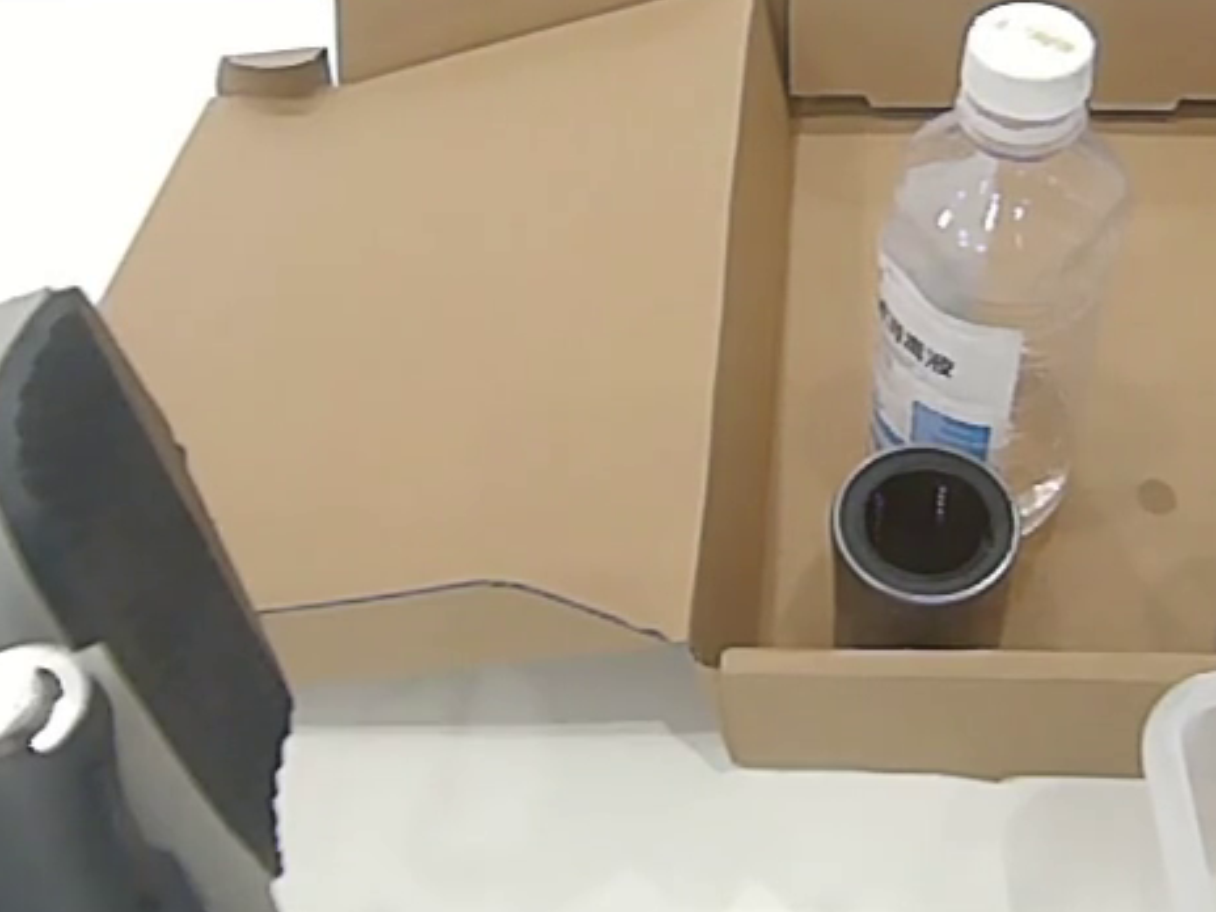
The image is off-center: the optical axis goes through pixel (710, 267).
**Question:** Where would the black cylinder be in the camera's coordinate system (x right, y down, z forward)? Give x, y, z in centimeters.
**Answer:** 4.8, 6.4, 35.1

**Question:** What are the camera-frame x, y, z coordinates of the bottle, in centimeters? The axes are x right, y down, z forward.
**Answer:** 6.3, -2.1, 31.1

